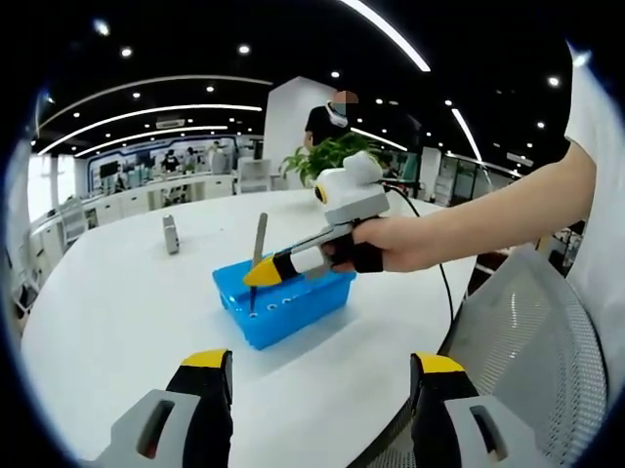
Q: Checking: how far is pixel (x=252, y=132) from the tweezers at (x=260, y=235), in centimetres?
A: Best guess: 542 cm.
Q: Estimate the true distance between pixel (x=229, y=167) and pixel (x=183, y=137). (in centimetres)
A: It's about 246 cm.
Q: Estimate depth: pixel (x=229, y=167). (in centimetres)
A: Estimated at 293 cm.
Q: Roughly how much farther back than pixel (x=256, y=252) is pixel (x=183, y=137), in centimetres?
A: 334 cm, approximately.
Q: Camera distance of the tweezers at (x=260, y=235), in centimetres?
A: It's about 22 cm away.
